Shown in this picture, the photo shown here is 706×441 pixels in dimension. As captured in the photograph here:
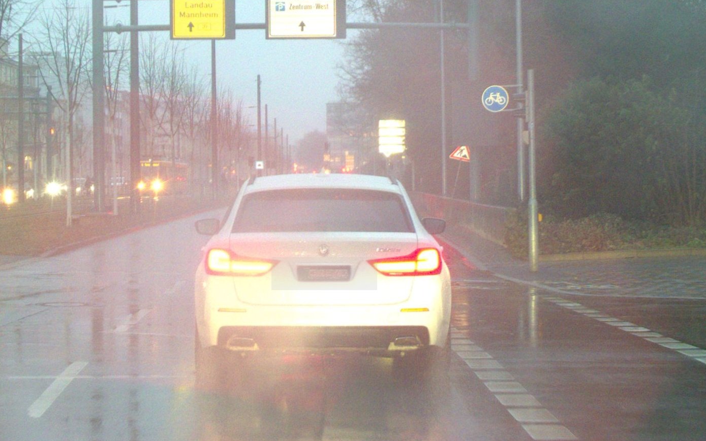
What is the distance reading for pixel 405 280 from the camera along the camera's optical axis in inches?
451

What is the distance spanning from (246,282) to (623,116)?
966 inches

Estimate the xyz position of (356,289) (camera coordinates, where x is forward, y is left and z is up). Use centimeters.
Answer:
(1141, -2, -45)

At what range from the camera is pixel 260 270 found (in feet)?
37.3

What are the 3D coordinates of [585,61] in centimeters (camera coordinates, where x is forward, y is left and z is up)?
(4063, -542, 369)

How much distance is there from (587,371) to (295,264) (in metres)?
2.00

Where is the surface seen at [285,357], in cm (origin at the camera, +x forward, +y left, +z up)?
(1131, 44, -88)

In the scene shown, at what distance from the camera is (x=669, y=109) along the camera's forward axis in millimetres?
35070

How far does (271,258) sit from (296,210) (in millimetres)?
354

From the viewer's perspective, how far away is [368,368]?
1137 cm

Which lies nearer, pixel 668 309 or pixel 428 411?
pixel 428 411

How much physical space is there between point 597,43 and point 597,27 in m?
0.60

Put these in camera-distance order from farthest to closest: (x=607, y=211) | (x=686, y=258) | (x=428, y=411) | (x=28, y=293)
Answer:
1. (x=607, y=211)
2. (x=686, y=258)
3. (x=28, y=293)
4. (x=428, y=411)

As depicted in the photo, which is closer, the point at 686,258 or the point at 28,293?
the point at 28,293

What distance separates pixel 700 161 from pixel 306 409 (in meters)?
26.2

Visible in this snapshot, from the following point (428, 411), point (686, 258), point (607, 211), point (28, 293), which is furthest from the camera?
point (607, 211)

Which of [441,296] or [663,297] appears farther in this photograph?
[663,297]

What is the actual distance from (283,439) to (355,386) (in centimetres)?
58

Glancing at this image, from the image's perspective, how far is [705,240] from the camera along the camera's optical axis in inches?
1283

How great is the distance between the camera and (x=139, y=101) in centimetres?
5051

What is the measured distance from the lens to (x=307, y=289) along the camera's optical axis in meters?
11.4

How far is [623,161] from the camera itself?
3489cm

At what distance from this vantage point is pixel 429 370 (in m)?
11.4
